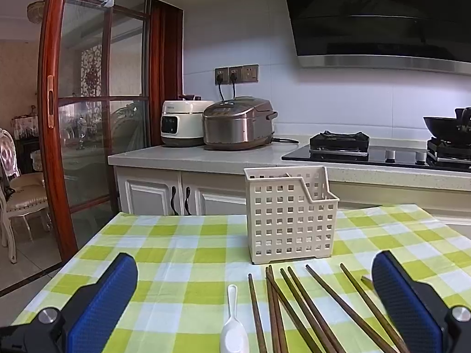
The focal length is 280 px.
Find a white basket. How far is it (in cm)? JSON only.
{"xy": [290, 203], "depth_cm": 43.4}
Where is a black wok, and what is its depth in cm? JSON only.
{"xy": [459, 131], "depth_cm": 76.0}
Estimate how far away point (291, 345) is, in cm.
27.3
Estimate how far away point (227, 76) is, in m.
1.47
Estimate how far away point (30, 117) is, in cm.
330.8
